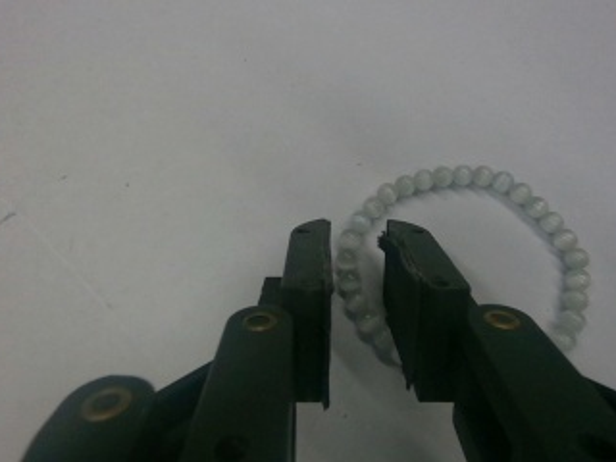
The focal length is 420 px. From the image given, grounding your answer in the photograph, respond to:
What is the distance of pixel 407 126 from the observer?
0.126 metres

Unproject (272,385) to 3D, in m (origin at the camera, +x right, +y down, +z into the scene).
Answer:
(-0.005, 0.021, 0.056)

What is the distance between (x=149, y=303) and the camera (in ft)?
0.370

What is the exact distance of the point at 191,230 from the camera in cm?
11.9

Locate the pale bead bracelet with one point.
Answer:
(478, 258)

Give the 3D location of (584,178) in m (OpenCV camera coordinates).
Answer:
(0.081, -0.015, 0.119)

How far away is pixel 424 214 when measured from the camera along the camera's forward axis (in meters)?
0.117

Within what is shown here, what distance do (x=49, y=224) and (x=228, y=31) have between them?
0.082m

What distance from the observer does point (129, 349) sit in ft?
0.359

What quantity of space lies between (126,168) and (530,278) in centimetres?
11.9

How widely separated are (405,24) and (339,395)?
11.8 centimetres

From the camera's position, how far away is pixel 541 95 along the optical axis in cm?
12.8

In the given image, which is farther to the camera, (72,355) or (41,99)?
(41,99)

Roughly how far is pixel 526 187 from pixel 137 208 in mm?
110

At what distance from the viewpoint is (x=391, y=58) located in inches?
5.29

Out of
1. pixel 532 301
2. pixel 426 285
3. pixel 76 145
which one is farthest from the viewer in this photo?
pixel 76 145

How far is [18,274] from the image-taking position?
0.117 metres

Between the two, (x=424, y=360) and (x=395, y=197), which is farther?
(x=395, y=197)
